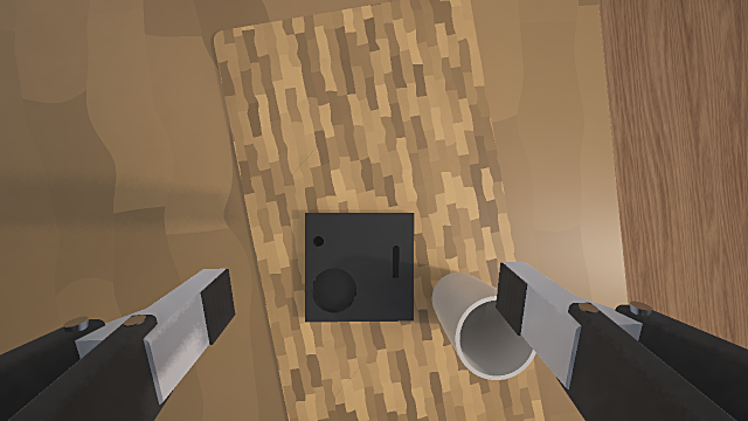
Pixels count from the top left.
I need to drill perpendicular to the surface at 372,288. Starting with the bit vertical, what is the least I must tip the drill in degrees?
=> around 0 degrees
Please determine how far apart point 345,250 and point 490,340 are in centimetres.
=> around 12 cm
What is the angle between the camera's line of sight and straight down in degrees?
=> around 2 degrees
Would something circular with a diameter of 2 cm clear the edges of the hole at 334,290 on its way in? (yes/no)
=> yes
